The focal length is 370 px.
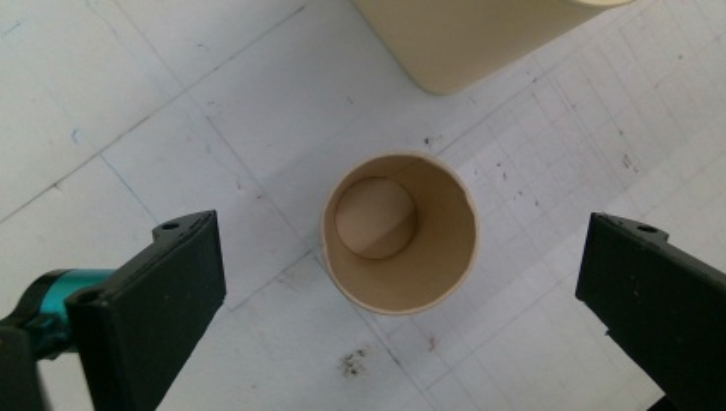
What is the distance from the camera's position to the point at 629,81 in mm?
260

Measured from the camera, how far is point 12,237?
0.218 metres

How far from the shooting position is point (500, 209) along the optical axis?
25.2cm

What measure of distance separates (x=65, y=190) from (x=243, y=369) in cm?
15.3

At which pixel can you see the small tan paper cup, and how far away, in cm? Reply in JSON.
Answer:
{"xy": [399, 233], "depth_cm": 24.4}

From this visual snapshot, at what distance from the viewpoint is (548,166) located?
0.255 m

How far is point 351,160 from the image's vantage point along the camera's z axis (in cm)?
24.0

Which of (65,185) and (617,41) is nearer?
(65,185)

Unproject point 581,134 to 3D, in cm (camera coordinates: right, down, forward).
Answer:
(15.2, -5.0, 25.7)

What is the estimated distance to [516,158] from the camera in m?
0.252

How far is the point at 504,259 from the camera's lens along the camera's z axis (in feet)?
0.833

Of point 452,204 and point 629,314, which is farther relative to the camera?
point 452,204

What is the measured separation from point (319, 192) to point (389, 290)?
0.082 metres

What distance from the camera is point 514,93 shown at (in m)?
0.250

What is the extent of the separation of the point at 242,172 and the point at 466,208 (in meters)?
0.139

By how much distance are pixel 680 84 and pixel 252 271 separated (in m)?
0.325

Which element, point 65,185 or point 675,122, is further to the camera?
point 675,122

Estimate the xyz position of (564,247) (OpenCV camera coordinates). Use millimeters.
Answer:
(140, 29, 259)
